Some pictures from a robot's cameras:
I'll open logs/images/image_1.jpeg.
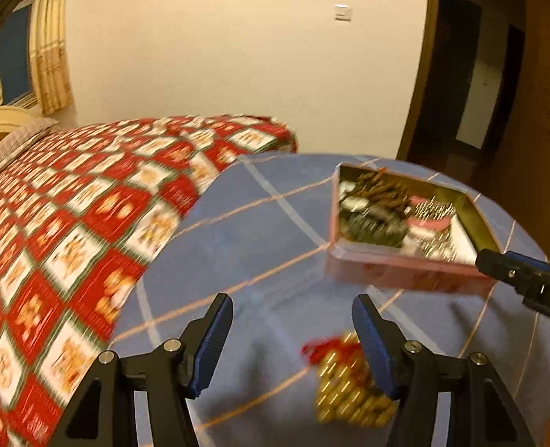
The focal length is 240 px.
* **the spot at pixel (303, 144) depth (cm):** 145
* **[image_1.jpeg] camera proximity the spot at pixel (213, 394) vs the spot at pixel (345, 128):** spot at pixel (213, 394)
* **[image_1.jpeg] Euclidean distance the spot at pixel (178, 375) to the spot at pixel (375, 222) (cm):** 22
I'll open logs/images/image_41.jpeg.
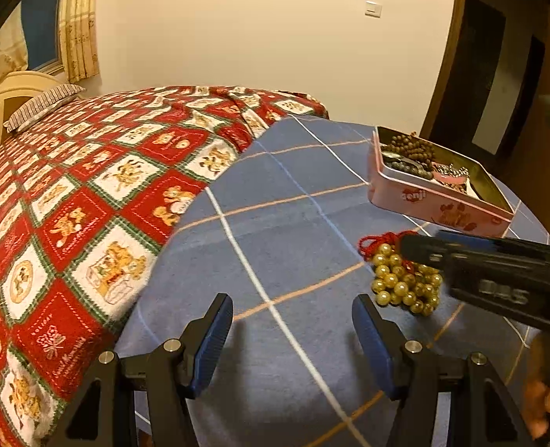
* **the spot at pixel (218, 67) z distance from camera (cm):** 139
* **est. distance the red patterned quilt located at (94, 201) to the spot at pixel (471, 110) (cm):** 340
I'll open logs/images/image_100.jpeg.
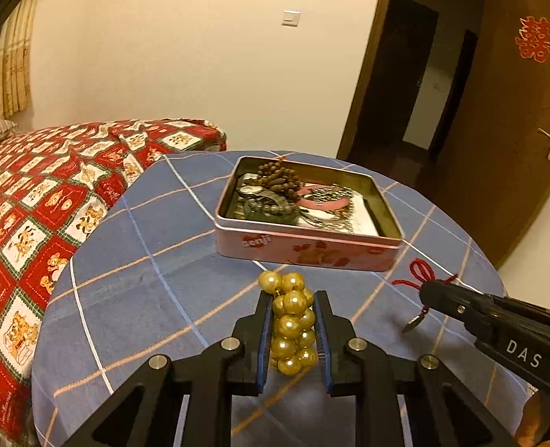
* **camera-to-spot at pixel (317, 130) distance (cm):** 137
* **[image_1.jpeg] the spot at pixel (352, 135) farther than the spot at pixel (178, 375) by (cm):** 126
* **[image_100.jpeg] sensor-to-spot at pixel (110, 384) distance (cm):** 12
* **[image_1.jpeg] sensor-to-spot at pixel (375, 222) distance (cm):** 23
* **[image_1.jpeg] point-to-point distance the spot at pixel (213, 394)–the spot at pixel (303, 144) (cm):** 148
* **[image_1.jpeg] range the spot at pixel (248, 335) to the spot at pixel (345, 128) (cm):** 138
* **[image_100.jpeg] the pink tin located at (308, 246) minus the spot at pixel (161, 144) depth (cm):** -22
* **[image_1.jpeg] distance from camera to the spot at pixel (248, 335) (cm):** 17
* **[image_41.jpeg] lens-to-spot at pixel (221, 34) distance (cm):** 121
